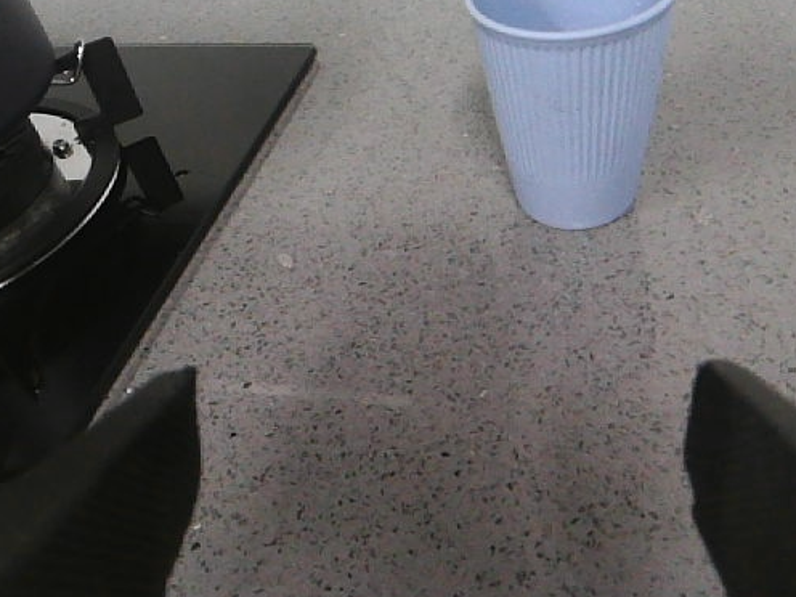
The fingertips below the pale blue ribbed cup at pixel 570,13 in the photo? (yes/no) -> yes
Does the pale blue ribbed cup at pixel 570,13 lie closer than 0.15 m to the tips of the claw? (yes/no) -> no
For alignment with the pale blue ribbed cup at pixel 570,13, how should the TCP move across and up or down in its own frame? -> right: 0.055 m, up: 0.030 m
